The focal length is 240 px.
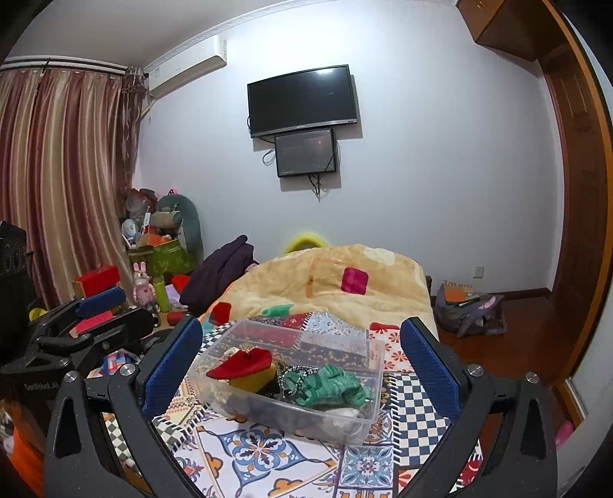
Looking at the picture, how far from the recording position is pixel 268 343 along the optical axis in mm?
425

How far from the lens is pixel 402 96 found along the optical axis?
1.183m

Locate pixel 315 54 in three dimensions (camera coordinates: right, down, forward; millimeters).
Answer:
(112, -1407, 1223)

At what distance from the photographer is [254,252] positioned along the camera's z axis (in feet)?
5.917

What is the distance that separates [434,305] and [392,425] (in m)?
1.414

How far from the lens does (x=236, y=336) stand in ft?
1.283

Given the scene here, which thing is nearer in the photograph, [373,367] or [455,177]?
[373,367]

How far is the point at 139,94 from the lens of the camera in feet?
4.996

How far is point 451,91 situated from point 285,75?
1.134 m

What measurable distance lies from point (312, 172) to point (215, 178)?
784mm

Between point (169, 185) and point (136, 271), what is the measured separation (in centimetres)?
110.7

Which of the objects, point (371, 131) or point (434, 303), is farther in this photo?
point (434, 303)

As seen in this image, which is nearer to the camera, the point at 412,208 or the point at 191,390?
the point at 191,390

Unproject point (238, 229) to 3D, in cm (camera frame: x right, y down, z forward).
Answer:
(-47.5, -19.1, 177.8)

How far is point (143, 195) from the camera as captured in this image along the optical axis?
172.1 centimetres

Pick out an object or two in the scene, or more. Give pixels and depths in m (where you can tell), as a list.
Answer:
- patterned bedspread (253, 452): 0.218 m
- bag (467, 310): 1.081 m
- clear plastic bin (374, 368)
- yellow quilt (345, 284): 0.757 m

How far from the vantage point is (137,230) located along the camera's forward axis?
1.671 metres

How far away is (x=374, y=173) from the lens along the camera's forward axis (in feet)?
4.601
